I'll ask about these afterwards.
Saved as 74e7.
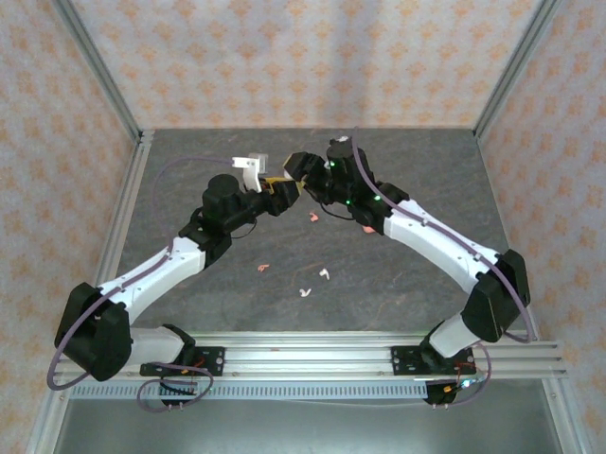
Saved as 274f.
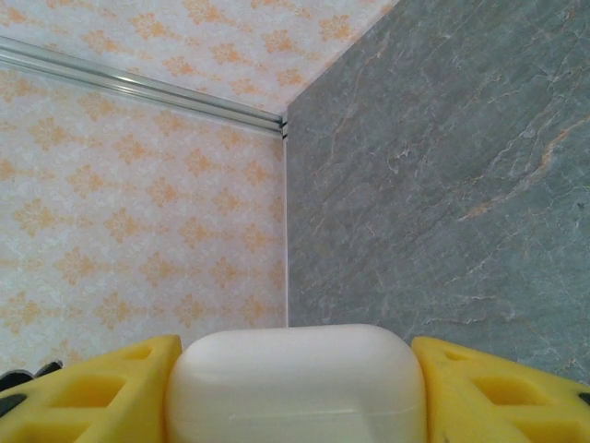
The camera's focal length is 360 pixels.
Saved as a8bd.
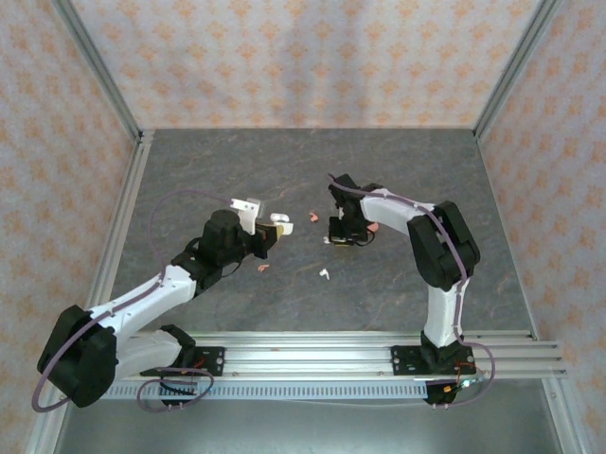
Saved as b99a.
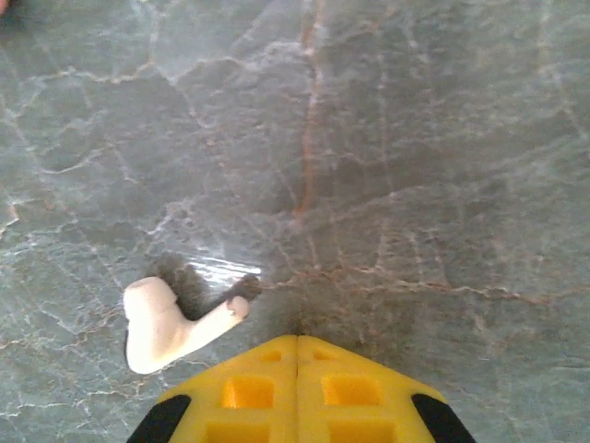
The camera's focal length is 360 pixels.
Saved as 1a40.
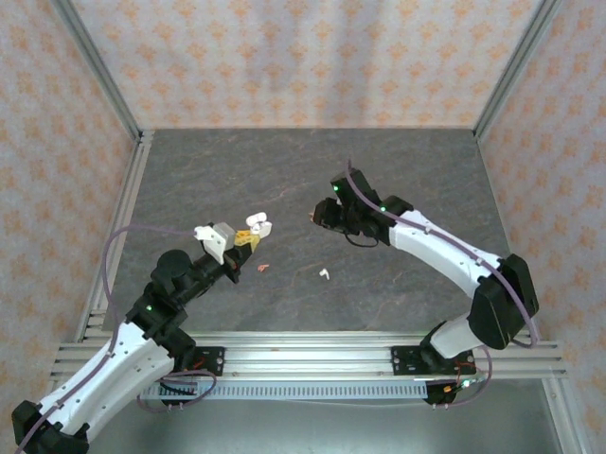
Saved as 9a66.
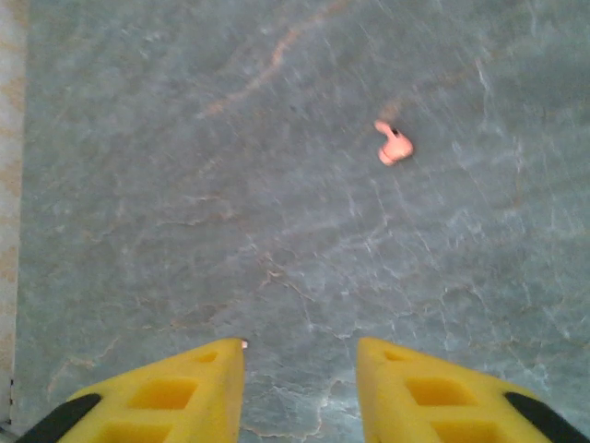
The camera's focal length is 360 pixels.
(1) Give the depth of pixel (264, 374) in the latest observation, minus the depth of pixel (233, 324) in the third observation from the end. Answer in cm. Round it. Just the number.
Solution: 20
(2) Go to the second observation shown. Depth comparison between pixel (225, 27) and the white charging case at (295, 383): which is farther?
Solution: pixel (225, 27)
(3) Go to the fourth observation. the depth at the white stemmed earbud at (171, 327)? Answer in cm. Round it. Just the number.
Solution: 9
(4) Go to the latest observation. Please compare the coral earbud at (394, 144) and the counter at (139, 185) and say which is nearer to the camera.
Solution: coral earbud
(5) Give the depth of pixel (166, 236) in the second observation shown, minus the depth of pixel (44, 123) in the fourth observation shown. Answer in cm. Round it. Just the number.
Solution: 57
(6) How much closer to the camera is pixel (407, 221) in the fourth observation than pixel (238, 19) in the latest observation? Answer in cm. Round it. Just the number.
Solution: 25
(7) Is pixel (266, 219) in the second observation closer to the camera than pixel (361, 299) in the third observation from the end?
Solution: No
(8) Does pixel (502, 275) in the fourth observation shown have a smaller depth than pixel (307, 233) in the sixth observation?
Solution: Yes
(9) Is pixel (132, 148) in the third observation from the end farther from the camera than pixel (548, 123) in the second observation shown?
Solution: No
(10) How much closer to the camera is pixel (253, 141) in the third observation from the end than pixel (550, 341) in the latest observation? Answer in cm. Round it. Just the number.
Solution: 12
